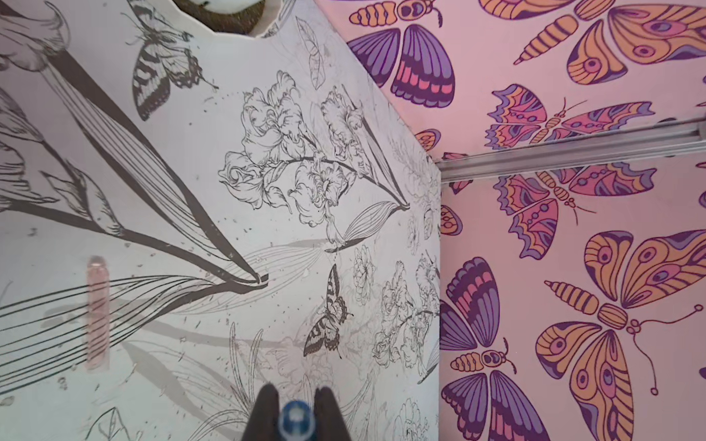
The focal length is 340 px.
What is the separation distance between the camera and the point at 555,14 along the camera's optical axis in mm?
426

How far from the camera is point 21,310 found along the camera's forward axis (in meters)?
0.132

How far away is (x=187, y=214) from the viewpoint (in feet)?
0.687

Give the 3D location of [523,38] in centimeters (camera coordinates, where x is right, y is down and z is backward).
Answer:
(20.5, -21.2, -45.9)

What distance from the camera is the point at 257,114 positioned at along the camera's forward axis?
0.272m

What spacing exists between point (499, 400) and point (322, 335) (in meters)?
0.436

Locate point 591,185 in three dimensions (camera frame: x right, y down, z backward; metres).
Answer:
(0.398, -0.058, -0.657)

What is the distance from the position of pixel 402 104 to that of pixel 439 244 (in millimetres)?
299

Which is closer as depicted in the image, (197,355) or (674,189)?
(197,355)

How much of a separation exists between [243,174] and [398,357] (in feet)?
1.120

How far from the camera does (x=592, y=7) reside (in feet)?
1.375

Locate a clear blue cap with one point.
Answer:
(296,422)

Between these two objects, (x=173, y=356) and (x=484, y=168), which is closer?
(x=173, y=356)

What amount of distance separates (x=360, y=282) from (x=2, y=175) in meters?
0.333

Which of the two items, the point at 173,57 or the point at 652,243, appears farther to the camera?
the point at 652,243

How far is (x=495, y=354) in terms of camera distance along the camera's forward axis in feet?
2.130

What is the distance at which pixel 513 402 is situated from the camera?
618mm

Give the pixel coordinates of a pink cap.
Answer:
(97,319)

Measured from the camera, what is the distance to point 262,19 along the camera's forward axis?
27.4 centimetres
